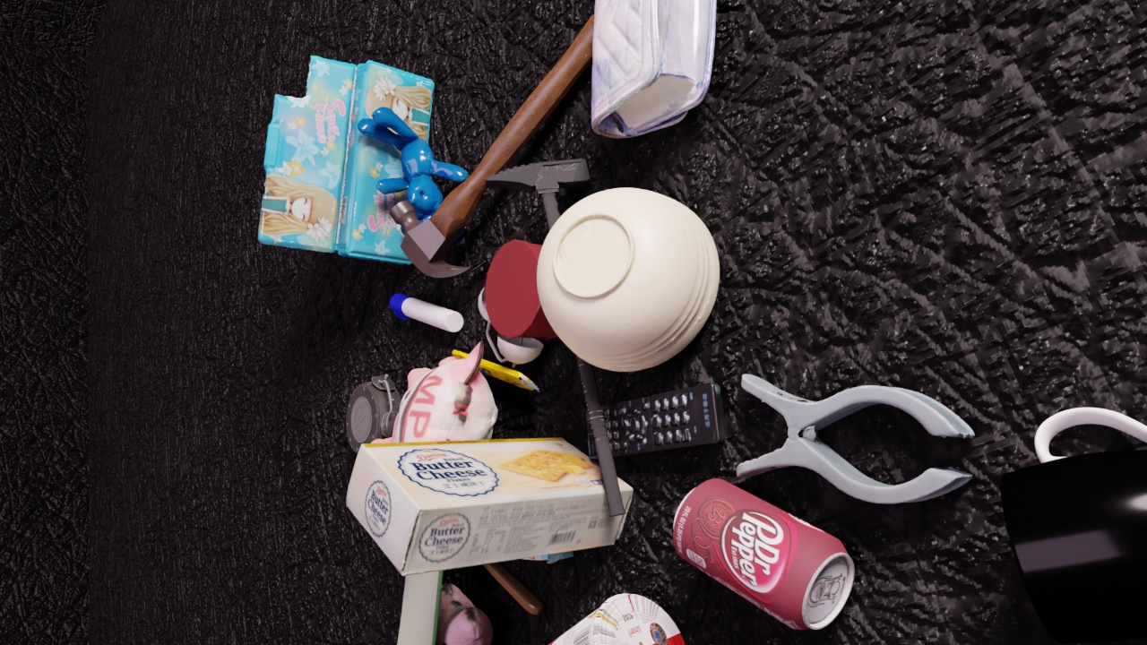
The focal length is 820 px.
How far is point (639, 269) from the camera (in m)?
0.604
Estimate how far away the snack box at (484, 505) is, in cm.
66.6
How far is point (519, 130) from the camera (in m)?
0.808
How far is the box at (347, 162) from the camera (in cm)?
95.8
